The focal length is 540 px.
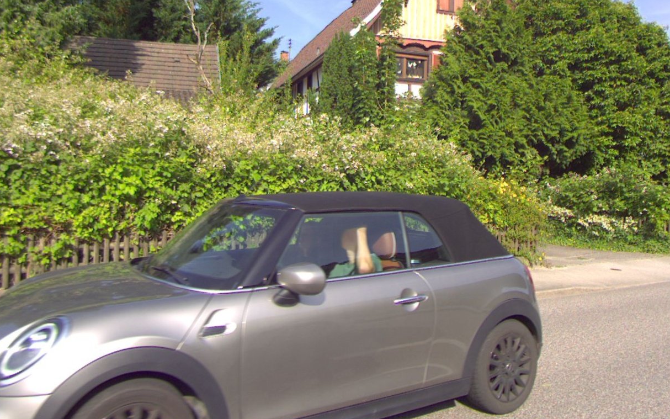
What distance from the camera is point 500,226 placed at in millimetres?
3970

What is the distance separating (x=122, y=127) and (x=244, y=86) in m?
7.65

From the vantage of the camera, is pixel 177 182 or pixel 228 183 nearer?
pixel 177 182

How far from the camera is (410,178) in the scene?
8.62 metres

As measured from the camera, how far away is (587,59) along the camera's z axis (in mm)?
18487

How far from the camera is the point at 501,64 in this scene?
18.2 m

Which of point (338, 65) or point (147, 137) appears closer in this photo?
point (147, 137)

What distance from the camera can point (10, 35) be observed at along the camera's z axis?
42.2ft

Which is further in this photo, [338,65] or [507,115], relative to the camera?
[507,115]

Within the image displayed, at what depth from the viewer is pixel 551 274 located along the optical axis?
3.98 metres

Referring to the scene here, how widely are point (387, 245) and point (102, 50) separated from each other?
19.6 meters

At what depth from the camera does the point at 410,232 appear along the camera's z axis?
3.89 meters

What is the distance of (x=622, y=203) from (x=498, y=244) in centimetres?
1178

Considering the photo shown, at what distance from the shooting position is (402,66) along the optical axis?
839 inches

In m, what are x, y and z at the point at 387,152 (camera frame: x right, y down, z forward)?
(0.83, -0.89, 8.77)

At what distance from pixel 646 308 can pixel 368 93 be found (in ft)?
22.0

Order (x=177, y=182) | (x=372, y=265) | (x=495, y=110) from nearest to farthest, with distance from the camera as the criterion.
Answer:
(x=372, y=265), (x=177, y=182), (x=495, y=110)

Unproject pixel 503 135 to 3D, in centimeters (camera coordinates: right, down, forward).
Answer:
(508, -217, 1669)

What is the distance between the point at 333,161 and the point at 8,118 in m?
4.27

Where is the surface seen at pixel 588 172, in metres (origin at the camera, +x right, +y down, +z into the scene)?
(6.93, -0.99, 15.30)

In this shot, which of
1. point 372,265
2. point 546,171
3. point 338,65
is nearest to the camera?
point 372,265

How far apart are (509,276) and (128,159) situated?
452 centimetres

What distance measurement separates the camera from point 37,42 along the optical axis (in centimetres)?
1299
